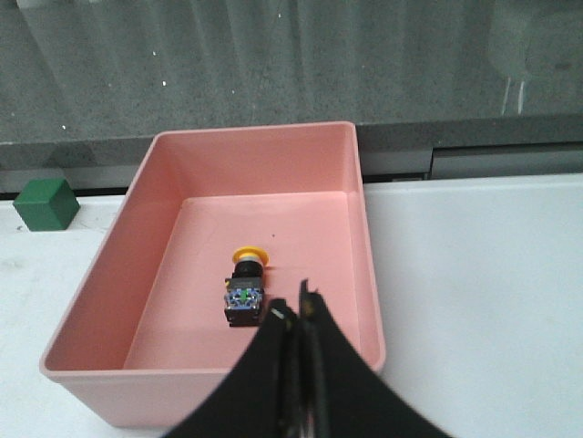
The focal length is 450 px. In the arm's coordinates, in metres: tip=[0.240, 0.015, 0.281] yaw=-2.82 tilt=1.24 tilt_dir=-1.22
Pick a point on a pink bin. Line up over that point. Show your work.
Pink bin: pixel (142, 346)
Where the gripper would land: below the image
Offset right in the image ≈ -0.174 m
Offset up in the image ≈ 0.181 m
Image right, in the arm's axes = (cos(yaw), sin(yaw)) = (cos(-2.82), sin(-2.82)) = (-0.949, -0.316)
Image up, in the arm's axes = (-sin(yaw), cos(yaw)) = (0.316, -0.949)
Move = offset right × image right + offset up × image up = -0.174 × (-0.949, -0.316) + 0.181 × (0.316, -0.949) = (0.222, -0.117) m
Goal = tip + move = (0.240, 0.015) + (0.222, -0.117) = (0.462, -0.102) m
Distance to move = √(0.222² + (-0.117)²) = 0.251 m
Lined up before the move (within 0.02 m)? 0.251 ≥ 0.02, so no
